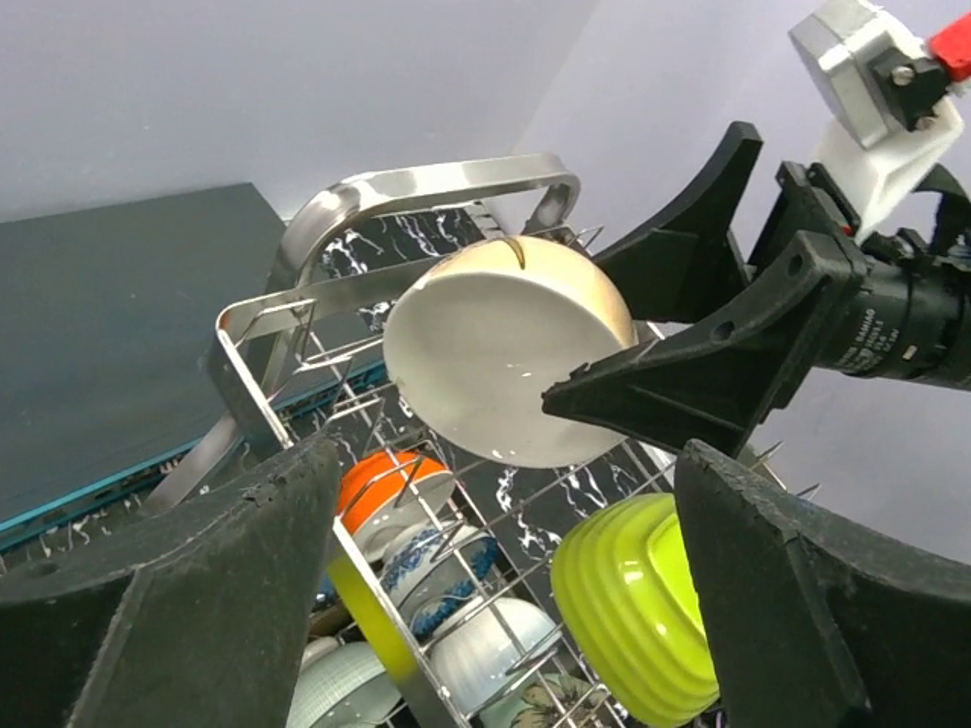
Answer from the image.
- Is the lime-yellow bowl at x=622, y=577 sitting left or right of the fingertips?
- right
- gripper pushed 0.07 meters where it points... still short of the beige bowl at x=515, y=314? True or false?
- true
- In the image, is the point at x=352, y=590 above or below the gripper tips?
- below
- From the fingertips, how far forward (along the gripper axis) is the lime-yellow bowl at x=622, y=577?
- 1.4 inches
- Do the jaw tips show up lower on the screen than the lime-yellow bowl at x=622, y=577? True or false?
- false
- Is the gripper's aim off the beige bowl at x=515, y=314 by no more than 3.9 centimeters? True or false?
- false
